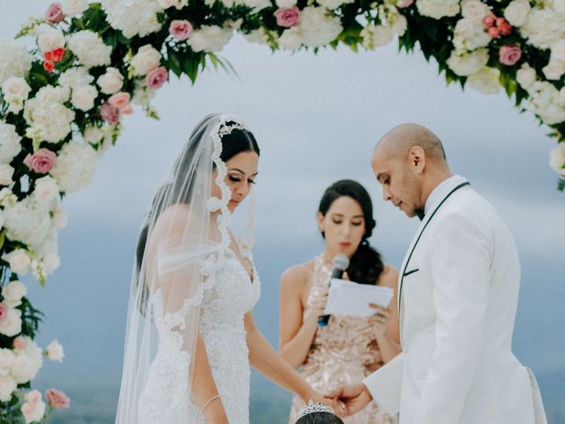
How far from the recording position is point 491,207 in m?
4.09

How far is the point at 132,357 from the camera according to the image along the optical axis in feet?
14.9

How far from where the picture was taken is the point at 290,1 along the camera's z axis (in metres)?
4.99

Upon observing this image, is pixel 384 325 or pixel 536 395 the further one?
pixel 384 325

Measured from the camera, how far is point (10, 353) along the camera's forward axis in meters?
4.73

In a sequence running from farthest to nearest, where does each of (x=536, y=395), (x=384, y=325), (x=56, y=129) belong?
(x=384, y=325)
(x=56, y=129)
(x=536, y=395)

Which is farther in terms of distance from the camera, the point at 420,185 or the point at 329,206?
the point at 329,206

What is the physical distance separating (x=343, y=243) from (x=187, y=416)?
285cm

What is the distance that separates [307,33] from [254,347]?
2.04 m

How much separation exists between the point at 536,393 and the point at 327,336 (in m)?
2.68

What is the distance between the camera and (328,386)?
6426mm

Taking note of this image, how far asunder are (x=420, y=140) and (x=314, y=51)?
1323 millimetres

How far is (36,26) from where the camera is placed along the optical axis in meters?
5.24

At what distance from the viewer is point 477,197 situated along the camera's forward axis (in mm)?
4055

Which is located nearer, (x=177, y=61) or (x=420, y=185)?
(x=420, y=185)

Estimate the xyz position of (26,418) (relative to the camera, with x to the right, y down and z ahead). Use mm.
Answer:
(-1536, 1239, 4730)

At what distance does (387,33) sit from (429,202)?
139 centimetres

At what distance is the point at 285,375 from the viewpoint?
505cm

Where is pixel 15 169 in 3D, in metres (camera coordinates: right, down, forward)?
(-1.69, -0.27, 5.00)

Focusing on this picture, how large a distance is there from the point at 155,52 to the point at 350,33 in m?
1.27

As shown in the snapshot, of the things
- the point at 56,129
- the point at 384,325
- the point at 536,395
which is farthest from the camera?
the point at 384,325

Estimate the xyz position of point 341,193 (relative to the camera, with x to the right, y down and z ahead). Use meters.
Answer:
(0.51, -0.16, 6.82)

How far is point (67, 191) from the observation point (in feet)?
16.3
